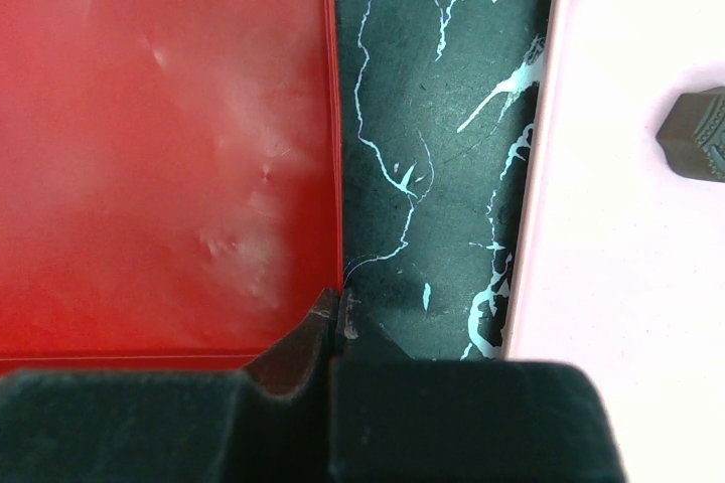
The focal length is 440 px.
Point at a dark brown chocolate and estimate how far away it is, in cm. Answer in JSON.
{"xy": [719, 128], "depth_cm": 11.5}
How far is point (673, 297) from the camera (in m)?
0.148
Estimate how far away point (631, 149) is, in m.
0.131
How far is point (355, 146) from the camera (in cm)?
13.6
